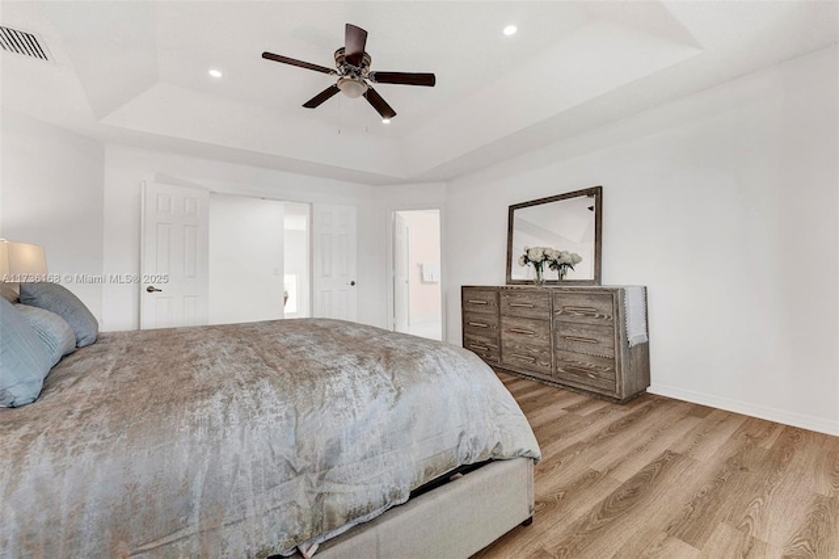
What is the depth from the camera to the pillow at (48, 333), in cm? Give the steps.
Edge pixels: (17, 303), (55, 364)
Real size across the line of sight ~ 27.2 cm
Apparent size = sqrt((55 - 17)**2 + (364 - 303)**2) = 72 px
Focal length ~ 350 px
Depth = focal length * real size / apparent size = 350 * 27.2 / 72 = 132.2 cm
